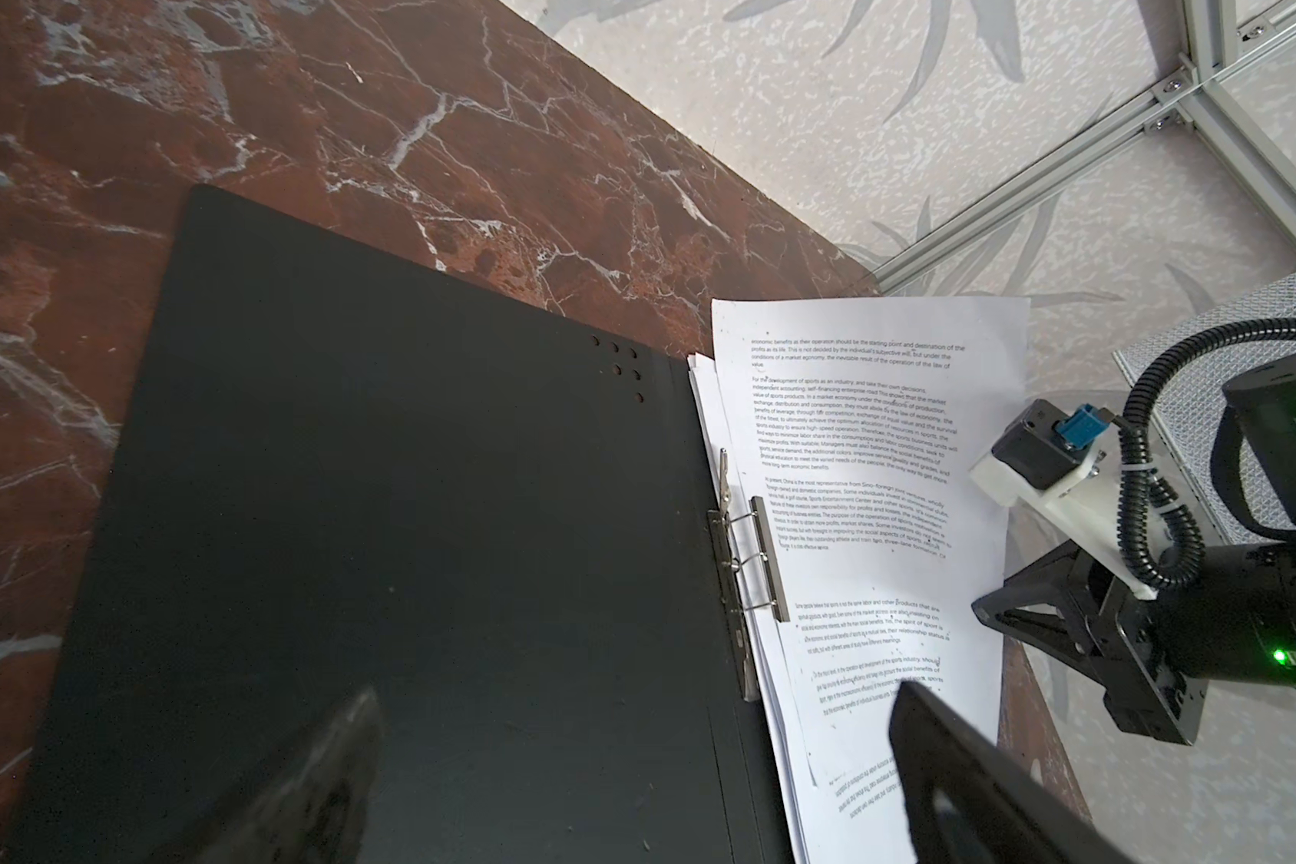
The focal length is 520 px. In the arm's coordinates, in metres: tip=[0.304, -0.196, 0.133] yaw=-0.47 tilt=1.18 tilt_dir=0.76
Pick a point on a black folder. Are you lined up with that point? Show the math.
Black folder: at (409, 494)
Going straight down, the gripper lands at: (400, 751)
Offset right in the picture ~ -0.017 m
Offset up in the picture ~ 0.081 m
Picture right, in the arm's axes = (cos(yaw), sin(yaw)) = (cos(-0.47), sin(-0.47)) = (0.892, -0.453)
Picture up, in the arm's axes = (-sin(yaw), cos(yaw)) = (0.453, 0.892)
Move = offset right * picture right + offset up * picture up = -0.017 * (0.892, -0.453) + 0.081 * (0.453, 0.892) = (0.022, 0.080) m
New position = tip + move = (0.304, -0.196) + (0.022, 0.080) = (0.326, -0.116) m
Distance to move = sqrt(0.022**2 + 0.080**2) = 0.083 m
Lined up (within 0.02 m)? 0.083 >= 0.02, so no
